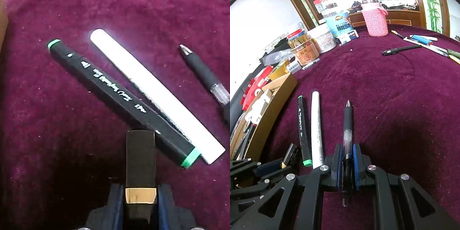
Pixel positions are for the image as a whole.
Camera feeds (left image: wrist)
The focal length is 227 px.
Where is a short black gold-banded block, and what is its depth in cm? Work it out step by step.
Location: (138, 169)
Edges: (140, 130), (140, 221)
Size in the image = 221 - 130 = 91 px
True size ≈ 5.0 cm
Depth = focal length × true size / size in the image = 227 × 5.0 / 91 = 12.5 cm
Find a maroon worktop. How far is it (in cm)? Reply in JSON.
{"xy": [136, 1], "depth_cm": 23.3}
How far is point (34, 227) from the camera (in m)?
0.112
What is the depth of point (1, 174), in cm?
12.4
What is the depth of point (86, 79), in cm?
15.4
